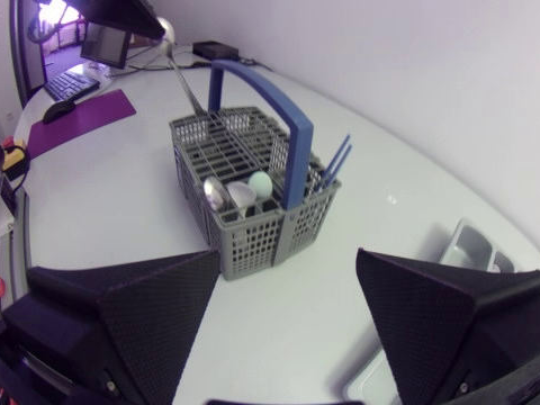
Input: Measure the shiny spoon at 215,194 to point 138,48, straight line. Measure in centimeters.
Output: 142.9 cm
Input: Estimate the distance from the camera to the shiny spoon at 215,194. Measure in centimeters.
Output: Roughly 22.9 cm.
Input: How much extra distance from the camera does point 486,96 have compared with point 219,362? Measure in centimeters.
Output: The gap is 16.8 cm.
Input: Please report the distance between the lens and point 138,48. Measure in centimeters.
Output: The depth is 112.7 cm.
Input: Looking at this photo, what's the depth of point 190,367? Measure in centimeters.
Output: The depth is 23.0 cm.
